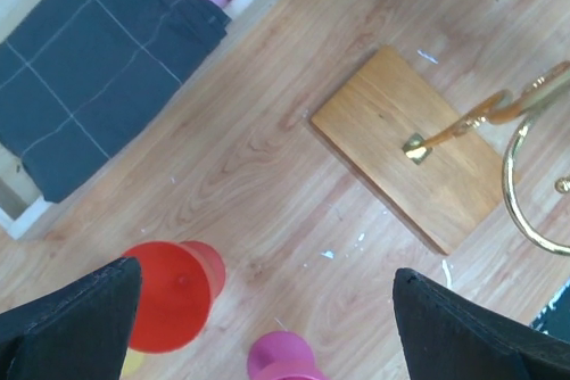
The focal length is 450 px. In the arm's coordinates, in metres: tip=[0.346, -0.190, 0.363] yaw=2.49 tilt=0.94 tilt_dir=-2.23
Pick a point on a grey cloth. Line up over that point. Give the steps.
Grey cloth: pixel (100, 56)
Spot straight below the gripper: (262, 253)
Offset right in the picture: about -0.168 m
Offset up in the picture: about 0.195 m
Picture right, in the arm's axes = (cos(yaw), sin(yaw)) = (cos(2.49), sin(2.49)) = (-0.795, 0.606)
Picture up, in the arm's axes = (-sin(yaw), cos(yaw)) = (-0.606, -0.795)
Move = offset right * picture right + offset up * picture up = -0.168 * (-0.795, 0.606) + 0.195 * (-0.606, -0.795) = (0.015, -0.257) m
Goal = tip + move = (0.346, -0.190) + (0.015, -0.257) = (0.361, -0.447) m
Distance to move = sqrt(0.015^2 + (-0.257)^2) = 0.257 m
Lined up to begin with (within 0.02 m)? 0.257 >= 0.02, so no
